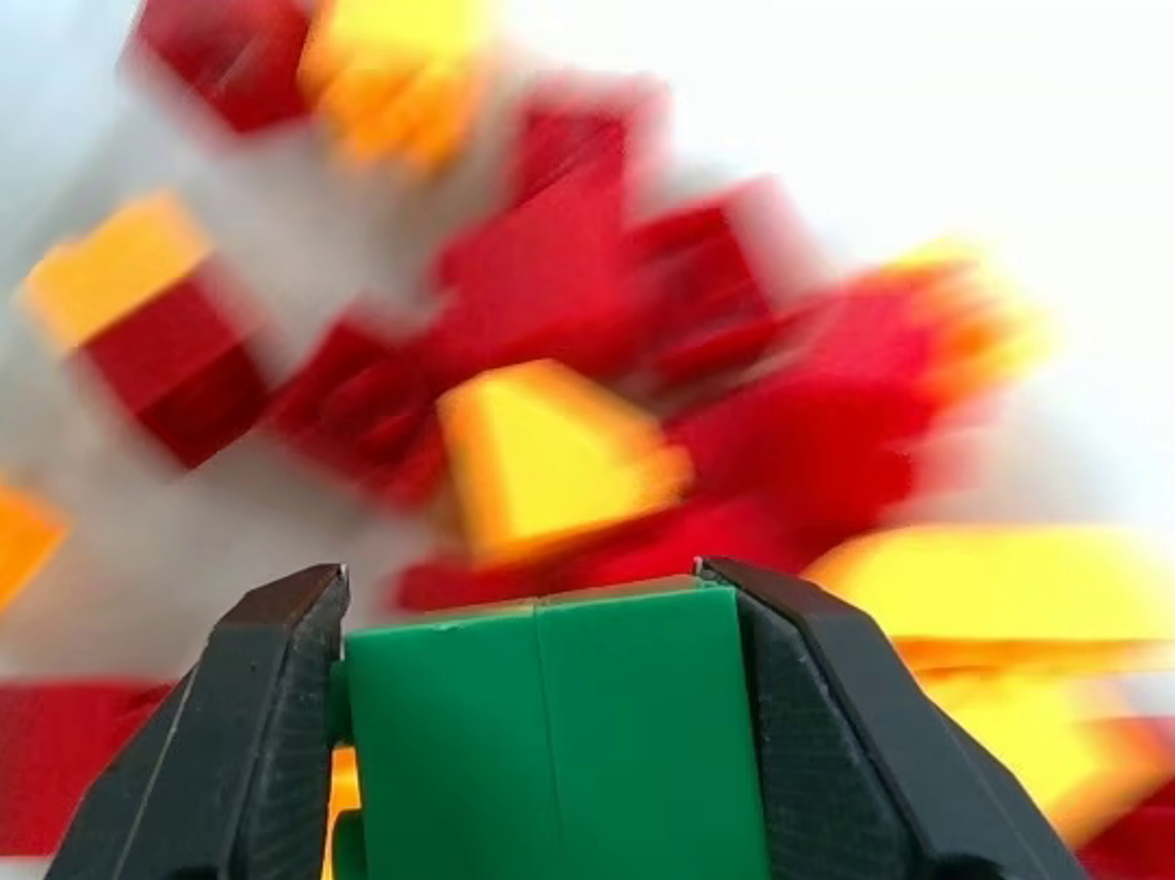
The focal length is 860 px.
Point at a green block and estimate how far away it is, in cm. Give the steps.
Pixel: (560, 781)
Endpoints: (361, 794), (753, 752)
Apparent span = √((753 - 361)² + (794 - 752)²) = 394 px
True span ≈ 3.9 cm
Depth = focal length · true span / apparent span = 860 · 3.9 / 394 = 8.5 cm
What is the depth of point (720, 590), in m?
0.09
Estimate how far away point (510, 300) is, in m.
0.15
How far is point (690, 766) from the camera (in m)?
0.08
